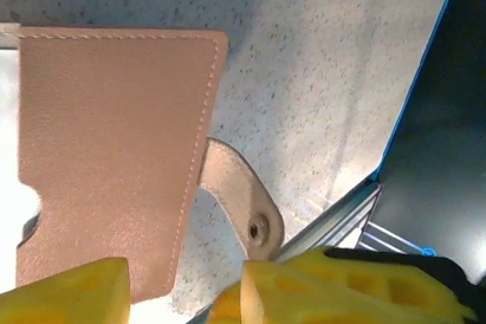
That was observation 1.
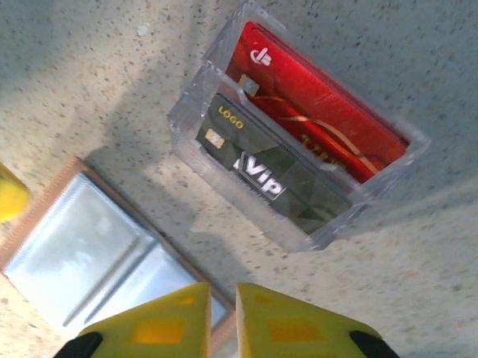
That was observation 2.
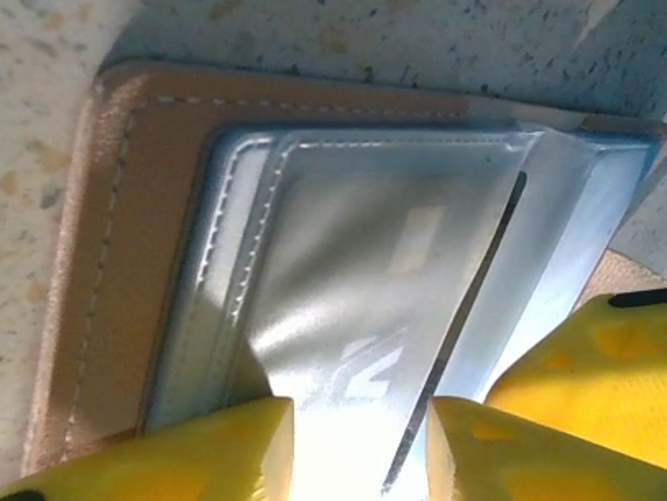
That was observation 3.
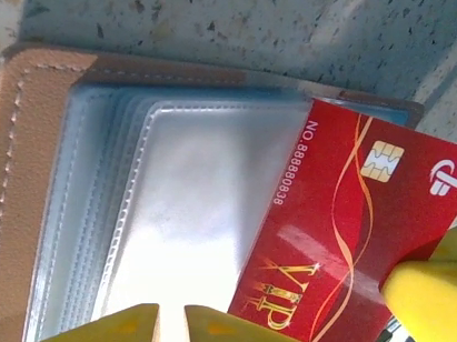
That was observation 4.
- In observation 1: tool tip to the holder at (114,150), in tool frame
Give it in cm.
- 2.1 cm left; 0.2 cm up; 4.7 cm forward.
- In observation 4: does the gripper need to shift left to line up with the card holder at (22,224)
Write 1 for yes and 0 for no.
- 1
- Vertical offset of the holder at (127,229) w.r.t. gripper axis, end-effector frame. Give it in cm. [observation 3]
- 3.9 cm up.
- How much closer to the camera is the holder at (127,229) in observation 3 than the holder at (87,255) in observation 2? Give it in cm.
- 14.6 cm.
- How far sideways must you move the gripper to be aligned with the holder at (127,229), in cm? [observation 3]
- 2.4 cm left.
